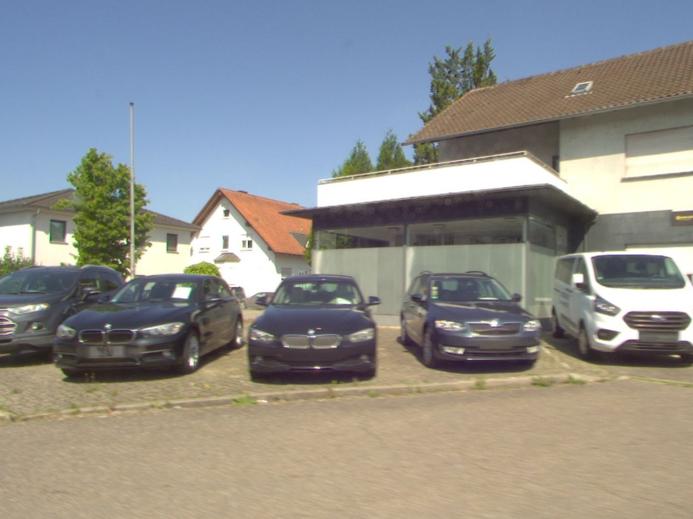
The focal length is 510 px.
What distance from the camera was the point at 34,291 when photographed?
9.13 meters

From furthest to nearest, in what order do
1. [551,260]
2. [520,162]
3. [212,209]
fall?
1. [212,209]
2. [551,260]
3. [520,162]

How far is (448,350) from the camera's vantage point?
7277 mm

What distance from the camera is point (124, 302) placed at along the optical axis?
26.9 feet

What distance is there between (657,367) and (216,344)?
7820 millimetres

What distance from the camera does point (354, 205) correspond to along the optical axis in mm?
15709

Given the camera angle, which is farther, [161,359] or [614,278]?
[614,278]

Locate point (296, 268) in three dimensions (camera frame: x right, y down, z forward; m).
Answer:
(-4.37, 0.85, 46.84)

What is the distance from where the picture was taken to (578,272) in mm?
10051

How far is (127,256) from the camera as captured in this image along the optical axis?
1812 cm

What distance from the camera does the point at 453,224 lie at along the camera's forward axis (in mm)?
17227

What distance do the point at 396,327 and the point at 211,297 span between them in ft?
25.6

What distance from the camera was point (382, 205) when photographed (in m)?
15.1

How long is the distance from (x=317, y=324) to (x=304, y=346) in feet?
1.05

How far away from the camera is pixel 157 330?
7.14m

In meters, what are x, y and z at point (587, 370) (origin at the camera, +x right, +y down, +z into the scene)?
(3.92, 1.73, 7.96)

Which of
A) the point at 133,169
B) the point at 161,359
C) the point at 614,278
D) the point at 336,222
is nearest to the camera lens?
the point at 161,359

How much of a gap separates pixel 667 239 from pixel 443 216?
665 cm

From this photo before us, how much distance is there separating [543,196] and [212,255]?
4030cm

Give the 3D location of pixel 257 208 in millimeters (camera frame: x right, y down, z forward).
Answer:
(-8197, -4551, 49086)

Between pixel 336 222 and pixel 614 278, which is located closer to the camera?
pixel 614 278

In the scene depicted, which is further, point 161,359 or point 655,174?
point 655,174

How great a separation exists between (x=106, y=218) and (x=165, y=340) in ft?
37.2
